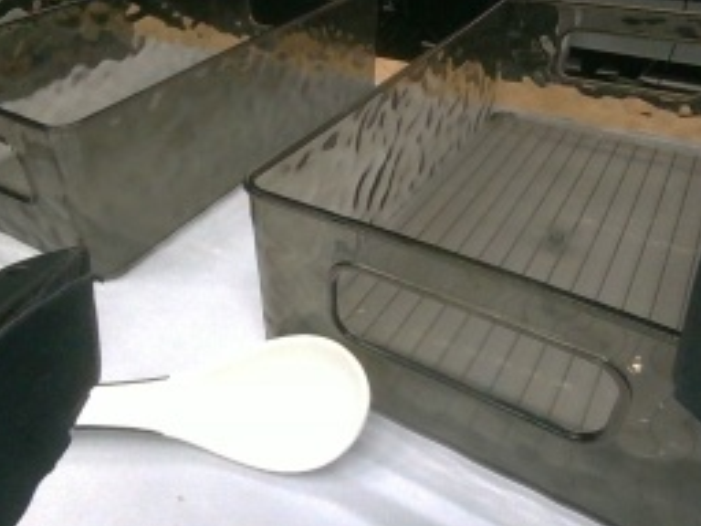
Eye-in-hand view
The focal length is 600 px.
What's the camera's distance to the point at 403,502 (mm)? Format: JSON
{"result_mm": 183}
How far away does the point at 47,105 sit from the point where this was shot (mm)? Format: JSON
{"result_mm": 365}
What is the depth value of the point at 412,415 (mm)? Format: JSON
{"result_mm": 198}
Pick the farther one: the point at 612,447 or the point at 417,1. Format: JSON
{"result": "point at 417,1"}
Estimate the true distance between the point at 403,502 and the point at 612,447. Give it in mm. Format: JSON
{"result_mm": 62}
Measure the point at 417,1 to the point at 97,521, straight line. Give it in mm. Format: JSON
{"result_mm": 2099}
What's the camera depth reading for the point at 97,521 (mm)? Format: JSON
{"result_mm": 177}
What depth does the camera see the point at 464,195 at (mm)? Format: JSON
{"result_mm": 315}
